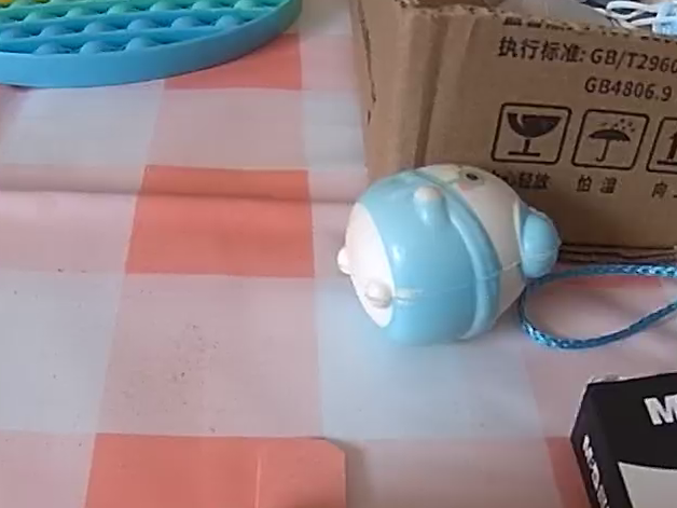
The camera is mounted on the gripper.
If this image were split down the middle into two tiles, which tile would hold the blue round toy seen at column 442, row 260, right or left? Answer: Right.
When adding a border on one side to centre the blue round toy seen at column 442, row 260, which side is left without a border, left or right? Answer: Left.
